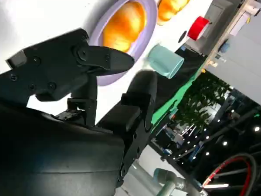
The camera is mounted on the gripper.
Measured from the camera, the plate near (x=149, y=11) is 34.5 centimetres away.
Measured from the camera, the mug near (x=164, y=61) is 51.5 centimetres away.
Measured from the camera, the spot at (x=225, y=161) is 370.1 centimetres away.
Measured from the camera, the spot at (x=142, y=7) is 29.3 centimetres away.
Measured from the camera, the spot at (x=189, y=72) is 104.3 centimetres away.
